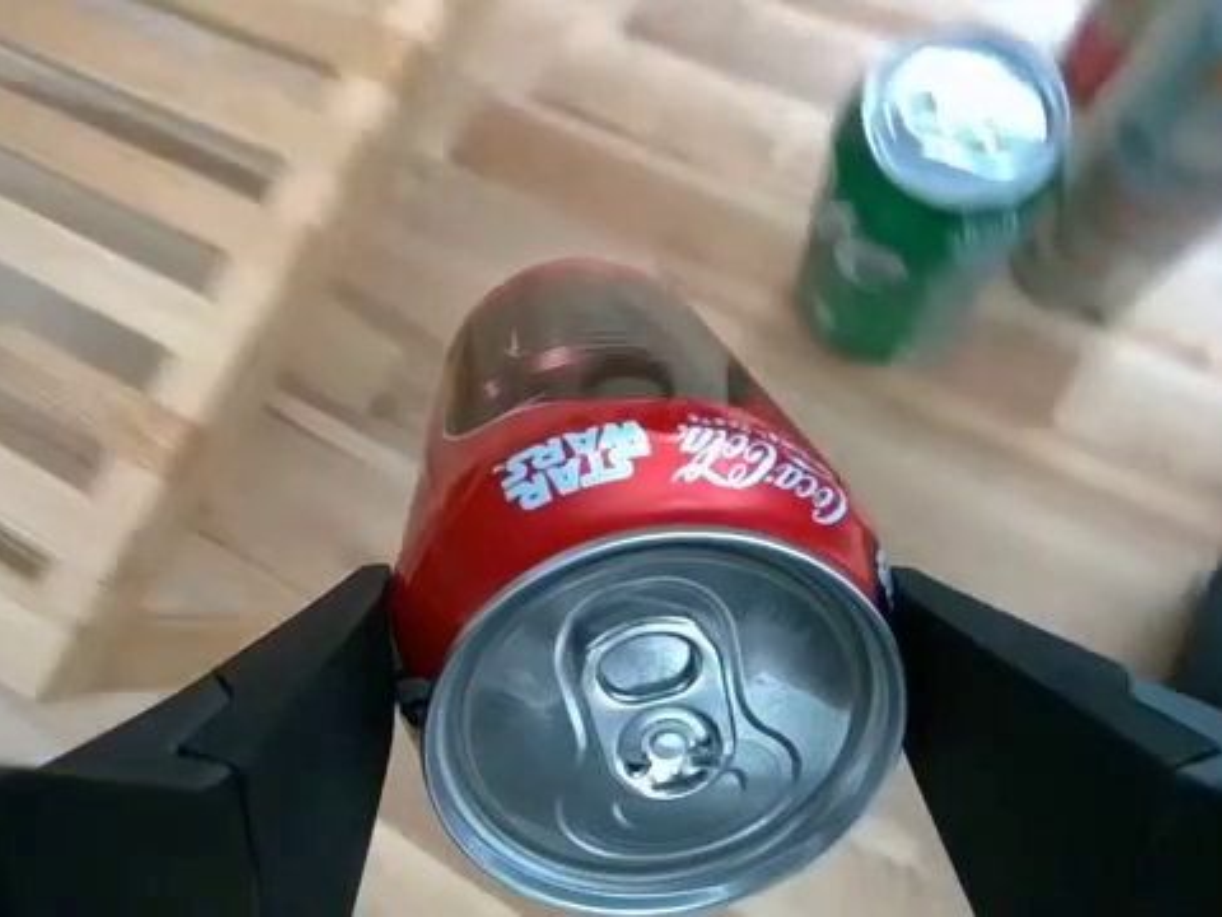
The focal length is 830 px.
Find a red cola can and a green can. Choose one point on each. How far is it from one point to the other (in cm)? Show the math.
Red cola can: at (653, 676), depth: about 8.9 cm
Green can: at (953, 126), depth: about 22.1 cm
Difference in the image plane: about 14.5 cm
Depth difference = 22.1 - 8.9 = 13.2 cm
Distance = sqrt(difference in the image plane^2 + depth difference^2) = sqrt(14.5^2 + 13.2^2) = 19.6 cm
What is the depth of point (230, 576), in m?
0.37
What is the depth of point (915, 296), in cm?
26.4
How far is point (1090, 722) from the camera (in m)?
0.07
